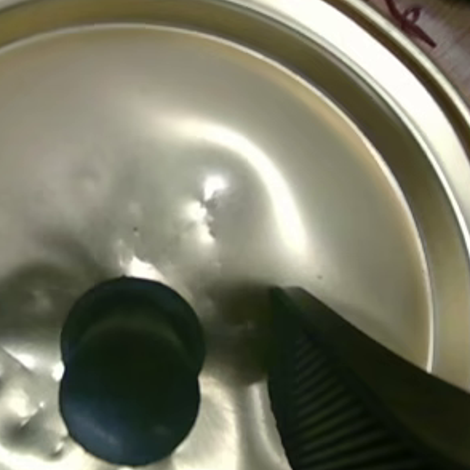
Based on the photo, the length of the black knob is estimated at 0.034 m.
The distance between the camera and the black knob comes out to 0.097 m.
The black knob is roughly 0.022 m across.
